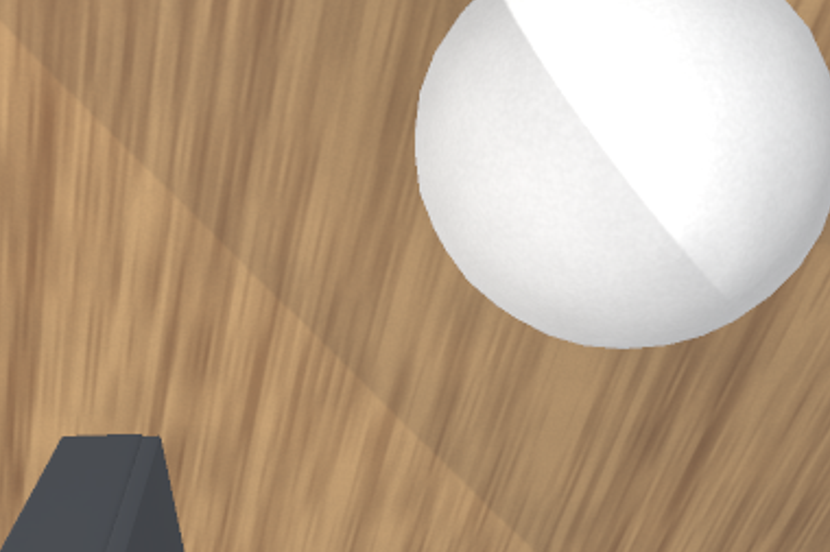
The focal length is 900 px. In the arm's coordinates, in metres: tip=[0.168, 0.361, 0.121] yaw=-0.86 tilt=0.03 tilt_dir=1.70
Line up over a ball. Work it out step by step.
Ball: at (627, 140)
Spot straight below the gripper: (625, 269)
Offset right in the image ≈ -0.001 m
Offset up in the image ≈ 0.018 m
Image right, in the arm's axes = (cos(yaw), sin(yaw)) = (cos(-0.86), sin(-0.86)) = (0.652, -0.758)
Image up, in the arm's axes = (-sin(yaw), cos(yaw)) = (0.758, 0.652)
Move = offset right · image right + offset up · image up = -0.001 · (0.652, -0.758) + 0.018 · (0.758, 0.652) = (0.013, 0.012) m
Target = tip + move = (0.168, 0.361) + (0.013, 0.012) = (0.181, 0.373) m
Length of the move = √(0.013² + 0.012²) = 0.018 m
Lined up before moving (within 0.02 m)? 0.018 < 0.02, so yes
